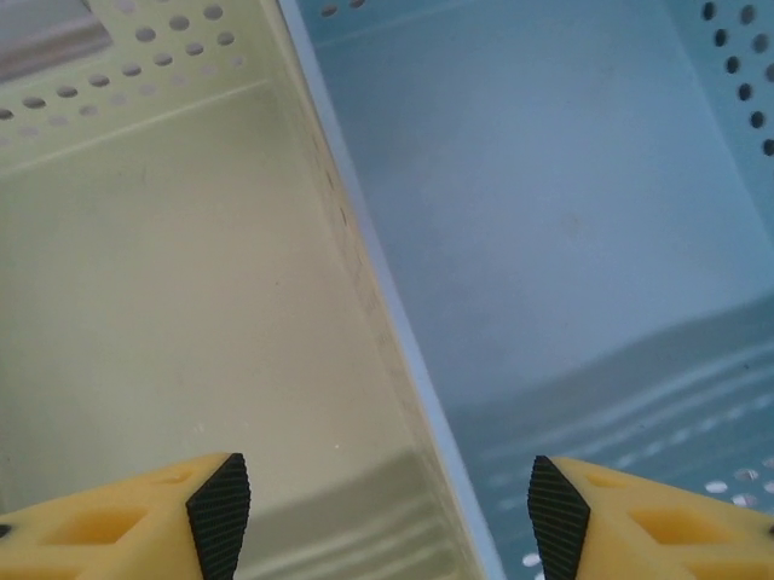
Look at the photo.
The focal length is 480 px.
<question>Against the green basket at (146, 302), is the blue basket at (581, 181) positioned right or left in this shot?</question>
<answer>Right.</answer>
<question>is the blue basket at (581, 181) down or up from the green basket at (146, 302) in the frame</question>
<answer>Up.</answer>
